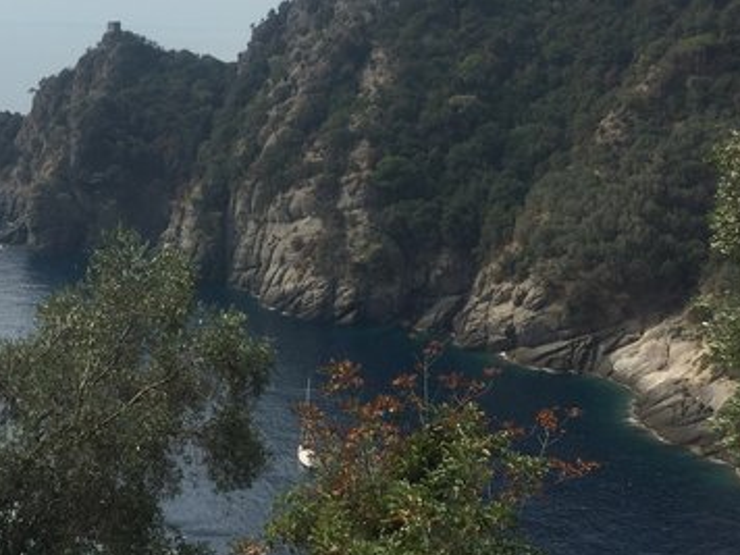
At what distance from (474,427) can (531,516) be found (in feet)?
162

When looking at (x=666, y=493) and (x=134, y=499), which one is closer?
(x=134, y=499)

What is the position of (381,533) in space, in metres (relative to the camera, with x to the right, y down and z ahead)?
(0.10, 3.19, 13.51)

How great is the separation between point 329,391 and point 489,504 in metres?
3.59

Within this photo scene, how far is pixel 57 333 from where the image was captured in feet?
79.7

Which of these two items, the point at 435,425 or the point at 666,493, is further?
the point at 666,493

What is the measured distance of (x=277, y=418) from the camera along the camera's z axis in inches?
2921

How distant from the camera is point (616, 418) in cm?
7660

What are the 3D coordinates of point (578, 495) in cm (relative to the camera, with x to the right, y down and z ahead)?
(1211, 1277, 6476)

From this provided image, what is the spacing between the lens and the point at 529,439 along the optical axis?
209 ft

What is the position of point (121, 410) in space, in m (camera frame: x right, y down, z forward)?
(-5.51, 2.93, 22.76)

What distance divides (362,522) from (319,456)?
2.13 meters

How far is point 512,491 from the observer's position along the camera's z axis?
1382cm

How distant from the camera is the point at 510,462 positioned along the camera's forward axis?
14164 millimetres

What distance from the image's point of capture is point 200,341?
24468 millimetres

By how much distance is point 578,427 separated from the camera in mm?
73922

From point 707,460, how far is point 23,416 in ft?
179

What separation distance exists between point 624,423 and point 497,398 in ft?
28.7

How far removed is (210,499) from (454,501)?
49670mm

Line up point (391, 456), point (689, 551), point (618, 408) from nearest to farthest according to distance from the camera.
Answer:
point (391, 456) < point (689, 551) < point (618, 408)

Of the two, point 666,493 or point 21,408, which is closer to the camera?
point 21,408

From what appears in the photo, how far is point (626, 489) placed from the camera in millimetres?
64993

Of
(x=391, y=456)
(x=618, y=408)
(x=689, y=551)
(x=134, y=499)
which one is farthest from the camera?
(x=618, y=408)
